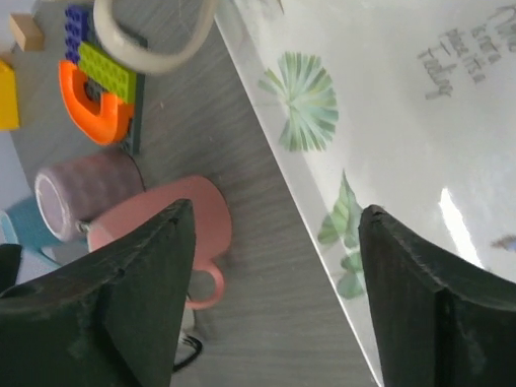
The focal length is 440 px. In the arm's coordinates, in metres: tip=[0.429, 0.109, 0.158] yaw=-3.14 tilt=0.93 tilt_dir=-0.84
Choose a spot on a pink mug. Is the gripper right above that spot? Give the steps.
Pink mug: at (193, 188)
Where the gripper would land: (438, 151)
Gap right in the picture: about -0.216 m
Gap up in the picture: about -0.063 m
Picture right, in the arm's axes = (cos(yaw), sin(yaw)) = (cos(-3.14), sin(-3.14)) = (-1.000, -0.002)
Picture up, in the arm's axes = (-sin(yaw), cos(yaw)) = (0.002, -1.000)
Move = gap right * picture right + gap up * picture up = -0.216 * (-1.000, -0.002) + (-0.063) * (0.002, -1.000) = (0.216, 0.063) m
Goal = tip + move = (0.429, 0.109) + (0.216, 0.063) = (0.645, 0.172) m
Distance to move = sqrt(0.216^2 + 0.063^2) = 0.225 m
Lined up (within 0.02 m)? 0.225 >= 0.02, so no
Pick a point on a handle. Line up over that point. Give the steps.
Handle: at (151, 63)
Where the gripper would land: (438, 151)
Gap right in the picture: about -0.110 m
Gap up in the picture: about 0.048 m
Picture right, in the arm's axes = (cos(yaw), sin(yaw)) = (cos(-3.14), sin(-3.14)) = (-1.000, -0.002)
Picture up, in the arm's axes = (-sin(yaw), cos(yaw)) = (0.002, -1.000)
Move = gap right * picture right + gap up * picture up = -0.110 * (-1.000, -0.002) + 0.048 * (0.002, -1.000) = (0.110, -0.048) m
Goal = tip + move = (0.429, 0.109) + (0.110, -0.048) = (0.539, 0.061) m
Distance to move = sqrt(0.110^2 + (-0.048)^2) = 0.120 m
Already lined up (within 0.02 m)? 0.120 >= 0.02, so no
